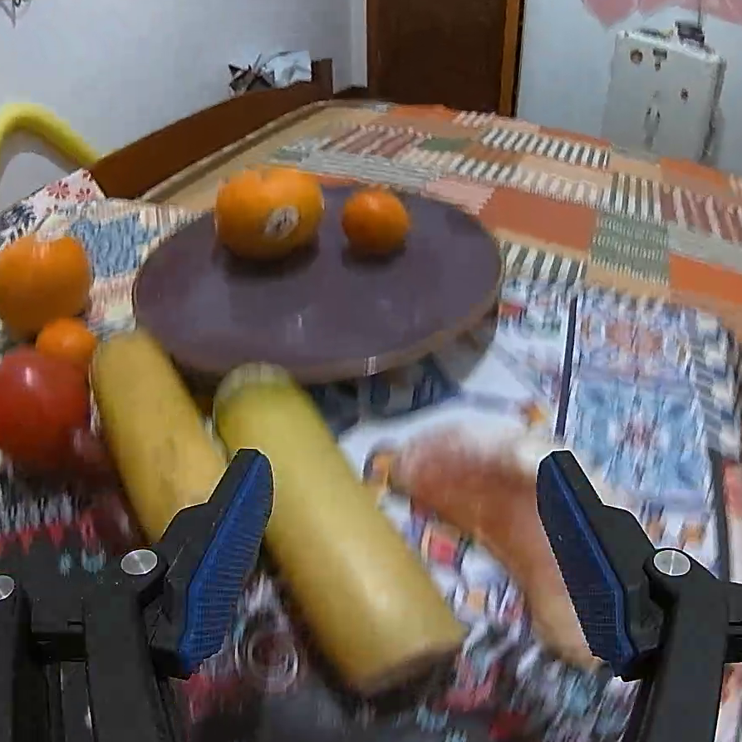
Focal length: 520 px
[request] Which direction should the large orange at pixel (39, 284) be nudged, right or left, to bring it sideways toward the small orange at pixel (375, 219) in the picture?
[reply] right
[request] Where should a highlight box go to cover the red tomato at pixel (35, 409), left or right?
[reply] left
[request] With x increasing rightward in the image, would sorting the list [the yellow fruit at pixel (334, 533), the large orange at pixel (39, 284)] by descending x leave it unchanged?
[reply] yes
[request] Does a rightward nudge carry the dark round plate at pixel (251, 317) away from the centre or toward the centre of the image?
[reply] toward the centre
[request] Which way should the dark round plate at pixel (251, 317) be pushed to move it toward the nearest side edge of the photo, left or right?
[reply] left
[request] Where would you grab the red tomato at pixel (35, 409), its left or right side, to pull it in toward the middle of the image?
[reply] right
